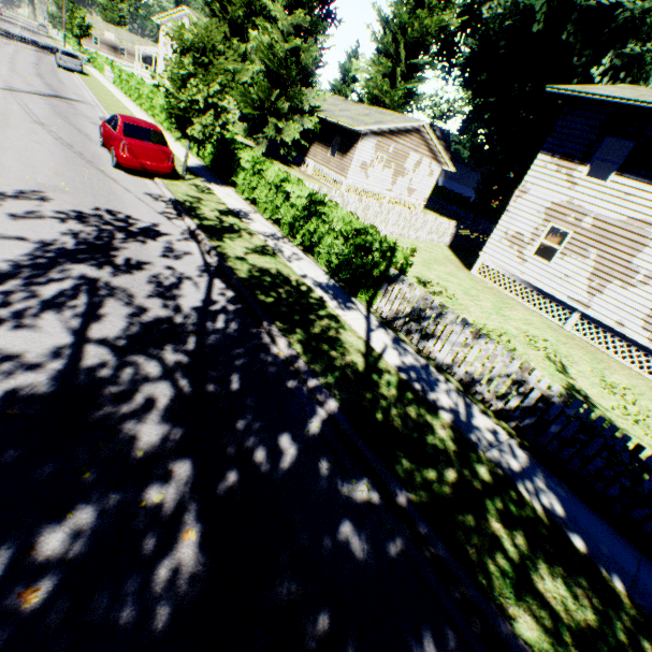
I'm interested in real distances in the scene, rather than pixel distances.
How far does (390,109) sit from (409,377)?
104 ft

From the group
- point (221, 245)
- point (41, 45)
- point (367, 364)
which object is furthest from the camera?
point (41, 45)

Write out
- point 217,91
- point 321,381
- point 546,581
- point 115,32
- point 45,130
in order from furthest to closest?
point 115,32
point 45,130
point 217,91
point 321,381
point 546,581

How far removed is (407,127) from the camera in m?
26.3

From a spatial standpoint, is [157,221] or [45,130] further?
[45,130]

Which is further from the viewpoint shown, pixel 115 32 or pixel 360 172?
pixel 115 32

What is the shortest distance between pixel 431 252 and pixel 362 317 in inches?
473

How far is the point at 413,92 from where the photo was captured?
3090cm

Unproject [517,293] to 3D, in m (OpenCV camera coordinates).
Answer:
(9.85, -1.66, 17.58)

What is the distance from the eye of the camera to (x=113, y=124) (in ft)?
41.3

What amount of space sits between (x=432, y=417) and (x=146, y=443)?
4.48 meters

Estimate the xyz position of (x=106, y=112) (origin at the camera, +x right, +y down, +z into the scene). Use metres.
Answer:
(-13.26, -12.96, 20.76)

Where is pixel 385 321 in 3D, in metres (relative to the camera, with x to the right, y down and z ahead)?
(1.53, -0.11, 8.83)

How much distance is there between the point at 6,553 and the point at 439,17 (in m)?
36.7

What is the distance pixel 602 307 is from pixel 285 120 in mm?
24662

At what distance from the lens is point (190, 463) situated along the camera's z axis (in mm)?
3976

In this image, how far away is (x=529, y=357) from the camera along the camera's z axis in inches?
414

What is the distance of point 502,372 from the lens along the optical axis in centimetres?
893

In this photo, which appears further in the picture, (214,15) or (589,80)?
(214,15)

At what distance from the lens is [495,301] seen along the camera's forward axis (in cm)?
1482

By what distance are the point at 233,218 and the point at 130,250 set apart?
185 inches

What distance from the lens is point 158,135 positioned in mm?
12509

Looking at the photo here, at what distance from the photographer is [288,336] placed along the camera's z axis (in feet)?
22.0
